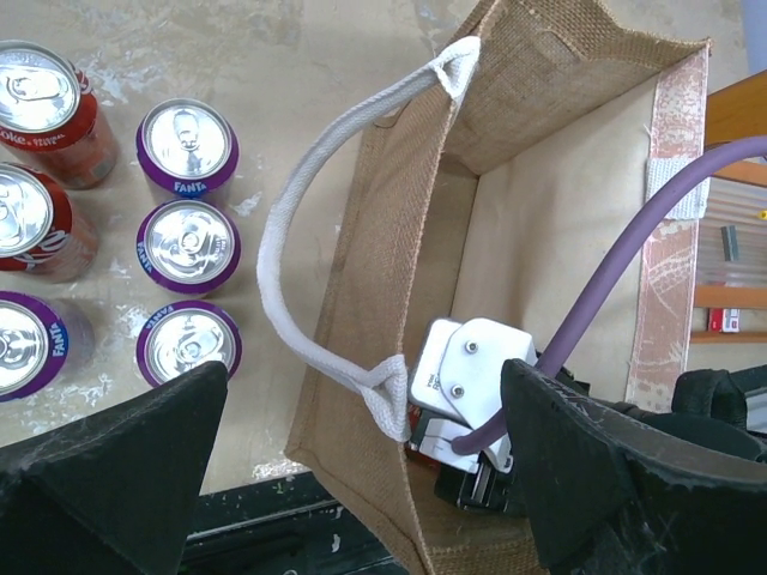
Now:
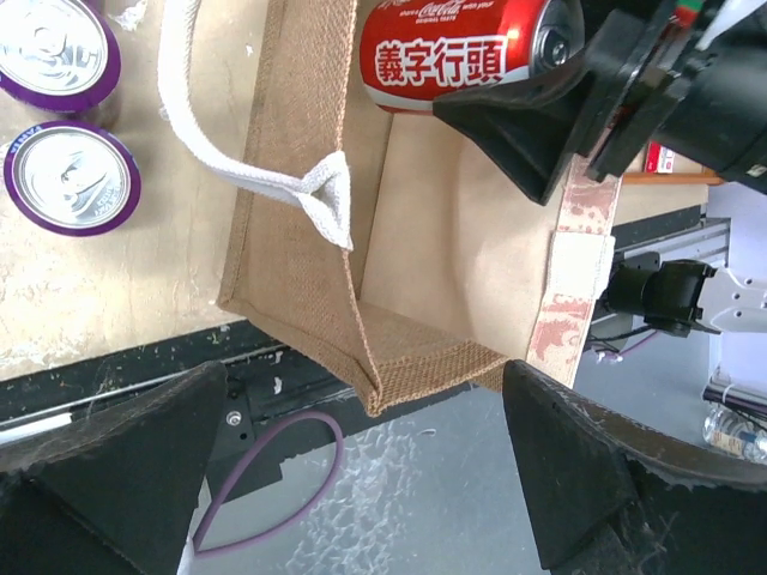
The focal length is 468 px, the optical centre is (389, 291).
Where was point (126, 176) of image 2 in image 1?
[232, 347]
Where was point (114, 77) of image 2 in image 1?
[234, 266]
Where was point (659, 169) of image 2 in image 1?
[724, 328]
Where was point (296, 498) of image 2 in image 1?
out of view
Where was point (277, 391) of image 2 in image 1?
[335, 549]
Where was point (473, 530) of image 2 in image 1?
out of view
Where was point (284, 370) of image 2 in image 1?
[343, 527]
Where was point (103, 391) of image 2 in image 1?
hidden
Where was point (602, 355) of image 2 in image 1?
hidden
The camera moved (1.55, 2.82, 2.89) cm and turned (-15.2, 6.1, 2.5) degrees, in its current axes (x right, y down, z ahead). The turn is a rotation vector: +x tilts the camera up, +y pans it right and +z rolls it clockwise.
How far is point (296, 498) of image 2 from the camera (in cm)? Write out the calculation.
In image 1: out of view, so can't triangulate
Estimated depth: about 47.0 cm
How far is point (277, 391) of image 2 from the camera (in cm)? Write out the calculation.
In image 1: (335, 549)
Lens distortion: small
With the camera's turn undone = (335, 549) rotated by (15.2, -6.1, -2.5) degrees = (299, 410)
Shift in x = 299 - 277 = 22 px
Pixels from centre = 299 - 389 = -90 px
Depth = (focal length * move right - pixels from centre * move ahead) / shift = (468 * 1.55 - (-90) * 2.89) / 22 = (725.4 - (-260.1)) / 22 = 985.5 / 22 = 44.8 cm
